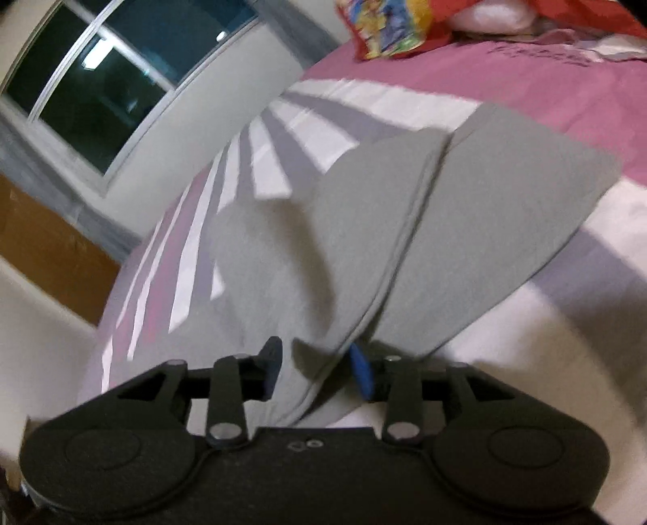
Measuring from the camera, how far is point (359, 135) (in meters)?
0.324

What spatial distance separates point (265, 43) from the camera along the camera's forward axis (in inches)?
59.34

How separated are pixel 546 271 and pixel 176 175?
84.74 inches

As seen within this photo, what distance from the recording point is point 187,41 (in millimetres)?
1388

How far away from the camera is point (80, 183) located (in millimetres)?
1608

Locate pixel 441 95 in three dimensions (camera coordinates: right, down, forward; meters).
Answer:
(0.131, -0.196, 0.267)

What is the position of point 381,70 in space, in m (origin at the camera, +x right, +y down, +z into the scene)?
(0.113, -0.383, 0.461)

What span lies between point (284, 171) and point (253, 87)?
5.505 ft

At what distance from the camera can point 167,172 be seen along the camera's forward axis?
5.917 ft

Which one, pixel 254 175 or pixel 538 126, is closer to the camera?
pixel 538 126

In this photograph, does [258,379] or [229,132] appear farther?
[229,132]

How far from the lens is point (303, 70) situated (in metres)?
1.657

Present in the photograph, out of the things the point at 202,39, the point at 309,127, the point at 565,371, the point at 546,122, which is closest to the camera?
the point at 565,371

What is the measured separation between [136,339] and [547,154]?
2.120 feet

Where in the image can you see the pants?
(445, 225)

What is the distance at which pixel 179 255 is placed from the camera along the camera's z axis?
1.920 feet

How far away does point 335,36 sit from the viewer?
1541mm

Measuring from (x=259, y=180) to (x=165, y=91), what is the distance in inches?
69.73
